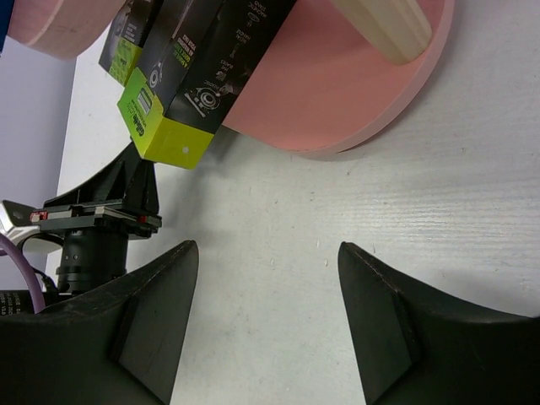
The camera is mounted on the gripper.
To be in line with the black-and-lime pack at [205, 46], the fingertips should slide 4.6 cm left.
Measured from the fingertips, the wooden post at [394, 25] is 12.9 cm away.
